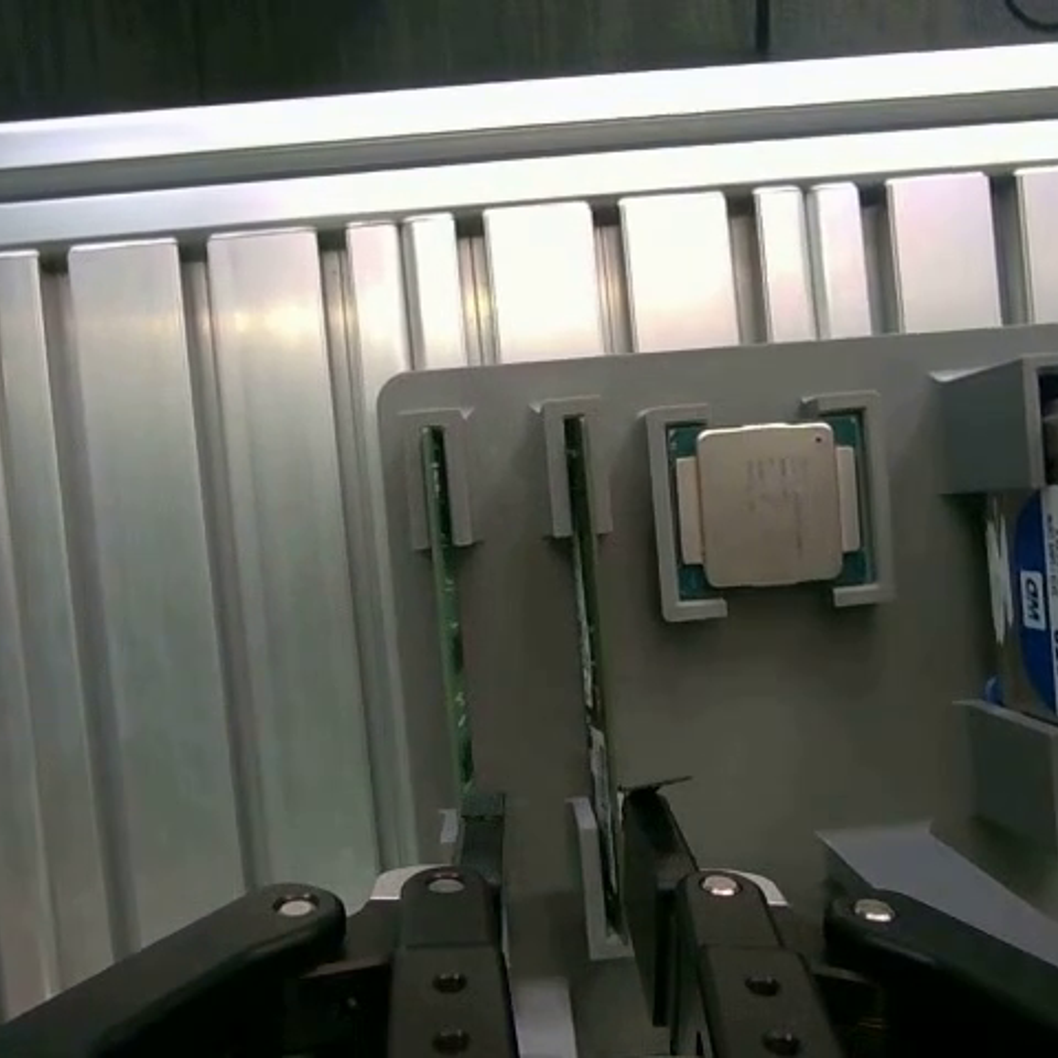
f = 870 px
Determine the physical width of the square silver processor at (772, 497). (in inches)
1.5 in
